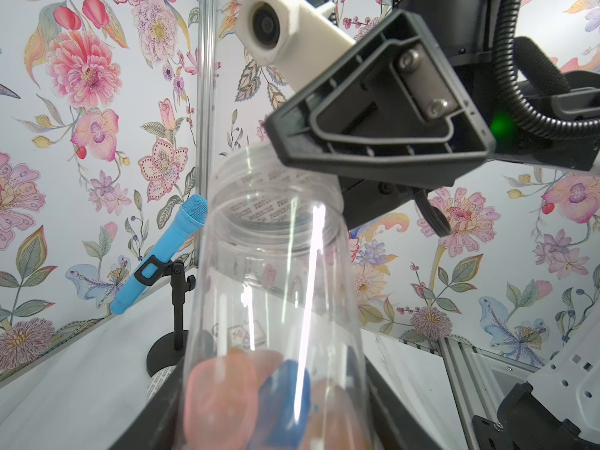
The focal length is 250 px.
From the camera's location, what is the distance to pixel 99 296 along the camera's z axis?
1.747ft

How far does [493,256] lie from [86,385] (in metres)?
0.844

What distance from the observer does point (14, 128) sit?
0.343 meters

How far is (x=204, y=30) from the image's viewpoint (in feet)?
2.207

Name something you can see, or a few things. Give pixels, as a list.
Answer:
- clear plastic jar (269, 273)

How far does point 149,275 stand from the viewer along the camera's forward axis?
395 millimetres

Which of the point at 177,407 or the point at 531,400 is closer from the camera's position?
the point at 177,407

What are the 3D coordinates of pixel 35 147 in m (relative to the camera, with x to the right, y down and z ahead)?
(-0.440, -0.121, 0.371)

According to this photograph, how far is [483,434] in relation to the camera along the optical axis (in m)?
0.456

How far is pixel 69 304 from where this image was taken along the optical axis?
47.1 cm

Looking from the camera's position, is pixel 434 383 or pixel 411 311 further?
pixel 411 311

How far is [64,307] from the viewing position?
462 mm

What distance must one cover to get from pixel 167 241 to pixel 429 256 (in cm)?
59.8

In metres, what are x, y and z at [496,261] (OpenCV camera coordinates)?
(0.440, 0.076, 0.621)

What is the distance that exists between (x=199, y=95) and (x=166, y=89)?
12.3cm

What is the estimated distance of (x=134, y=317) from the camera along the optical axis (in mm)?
544

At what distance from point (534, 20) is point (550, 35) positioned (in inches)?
1.51

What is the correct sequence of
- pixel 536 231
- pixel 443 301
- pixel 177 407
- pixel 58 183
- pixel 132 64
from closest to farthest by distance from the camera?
pixel 177 407 < pixel 58 183 < pixel 132 64 < pixel 536 231 < pixel 443 301
